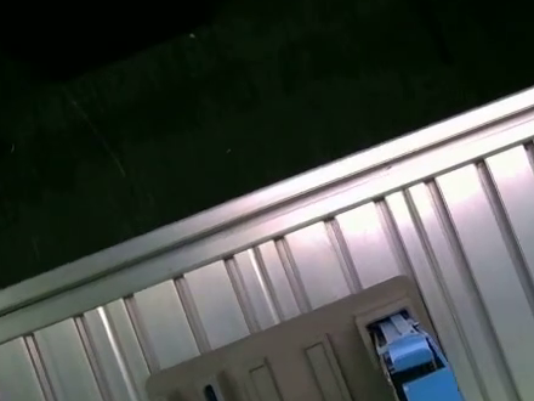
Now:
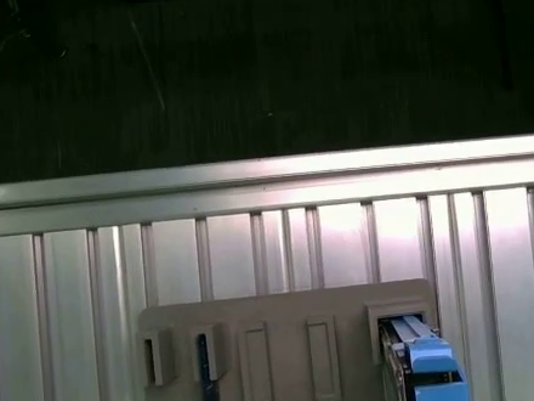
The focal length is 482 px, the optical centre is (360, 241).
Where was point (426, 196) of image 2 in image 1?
[383, 197]
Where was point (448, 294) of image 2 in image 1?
[429, 282]
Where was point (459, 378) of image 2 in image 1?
[442, 364]
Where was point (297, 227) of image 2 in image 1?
[271, 260]
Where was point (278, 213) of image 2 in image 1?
[249, 251]
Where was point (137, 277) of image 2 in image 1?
[134, 348]
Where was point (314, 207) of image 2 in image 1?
[282, 236]
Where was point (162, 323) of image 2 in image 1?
[168, 386]
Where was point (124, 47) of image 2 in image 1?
[71, 127]
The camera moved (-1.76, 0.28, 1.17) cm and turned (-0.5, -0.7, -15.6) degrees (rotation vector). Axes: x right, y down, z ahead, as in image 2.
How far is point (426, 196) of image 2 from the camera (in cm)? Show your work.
In image 1: (383, 197)
Lens distortion: small
Without the rotation = (383, 197) rotated by (0.5, 0.7, 15.6) degrees = (400, 201)
Shift in x = 400 - 426 = -26 px
Pixels from centre = 400 - 360 = 40 px
Depth = (focal length * move right - pixels from centre * move ahead) / shift = (482 * (-1.76) - 40 * 1.17) / (-26) = (-848.32 - 46.8) / (-26) = -895.12 / (-26) = 34.4 cm
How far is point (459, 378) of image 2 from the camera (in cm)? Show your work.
In image 1: (442, 364)
Lens distortion: small
Without the rotation = (442, 364) rotated by (0.5, 0.7, 15.6) degrees = (412, 378)
Shift in x = 412 - 459 = -47 px
Pixels from centre = 412 - 360 = 52 px
Depth = (focal length * move right - pixels from centre * move ahead) / shift = (482 * (-1.76) - 52 * 1.17) / (-47) = (-848.32 - 60.84) / (-47) = -909.16 / (-47) = 19.3 cm
